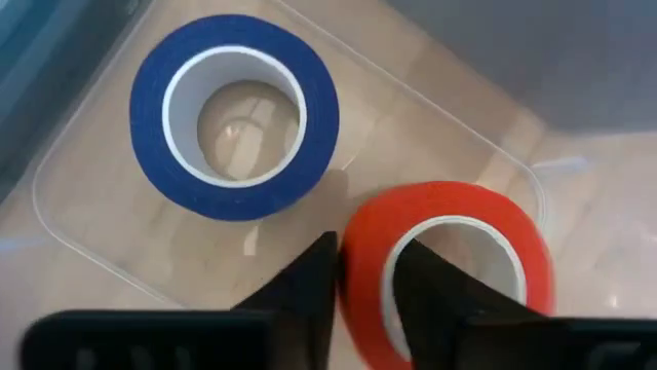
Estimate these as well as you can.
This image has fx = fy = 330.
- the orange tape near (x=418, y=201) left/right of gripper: right
